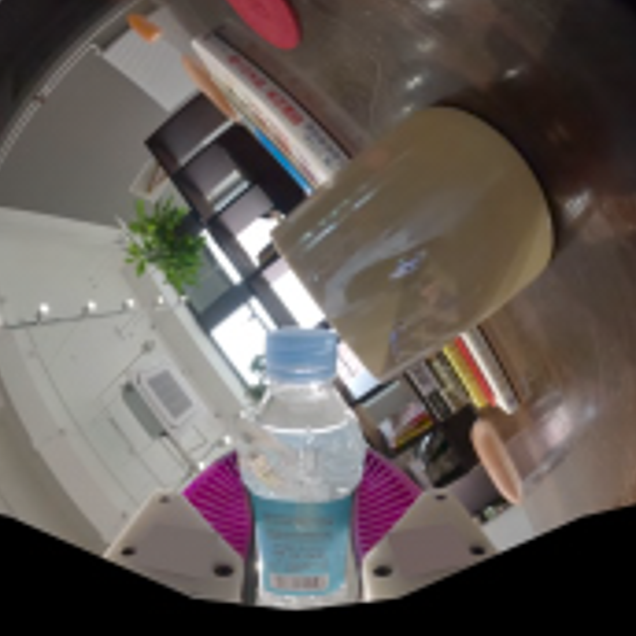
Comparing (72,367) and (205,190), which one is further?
(72,367)

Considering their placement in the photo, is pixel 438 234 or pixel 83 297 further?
pixel 83 297

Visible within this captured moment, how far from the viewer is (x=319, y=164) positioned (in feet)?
0.934

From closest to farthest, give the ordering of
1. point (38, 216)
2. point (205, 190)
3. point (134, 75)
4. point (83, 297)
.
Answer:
point (205, 190) → point (134, 75) → point (38, 216) → point (83, 297)

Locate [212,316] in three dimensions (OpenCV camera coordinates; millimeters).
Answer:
(-2161, -40, 6423)

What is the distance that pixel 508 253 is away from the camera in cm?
10.2

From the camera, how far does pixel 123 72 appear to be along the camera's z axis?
6.626 feet

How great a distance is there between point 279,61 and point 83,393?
4.386m

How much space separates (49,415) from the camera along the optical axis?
226.0cm

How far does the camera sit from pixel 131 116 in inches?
108.41

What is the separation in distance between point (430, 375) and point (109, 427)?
4265 millimetres

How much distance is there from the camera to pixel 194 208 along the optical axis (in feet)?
4.895

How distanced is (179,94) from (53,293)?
3.236 m

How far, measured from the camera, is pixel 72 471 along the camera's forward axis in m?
2.100

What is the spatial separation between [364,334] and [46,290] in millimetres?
4995

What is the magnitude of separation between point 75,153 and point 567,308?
14.040 feet

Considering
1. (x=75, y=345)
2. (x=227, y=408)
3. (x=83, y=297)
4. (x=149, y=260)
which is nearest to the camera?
(x=149, y=260)

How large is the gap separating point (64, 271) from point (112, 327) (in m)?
1.272

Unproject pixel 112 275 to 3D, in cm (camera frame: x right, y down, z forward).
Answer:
(-390.1, -81.9, 525.2)

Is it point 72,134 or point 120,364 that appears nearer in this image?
point 72,134

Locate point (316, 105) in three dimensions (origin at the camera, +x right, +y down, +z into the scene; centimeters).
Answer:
(0.1, -19.1, 24.6)

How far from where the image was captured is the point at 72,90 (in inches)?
68.35

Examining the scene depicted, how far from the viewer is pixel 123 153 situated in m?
3.262
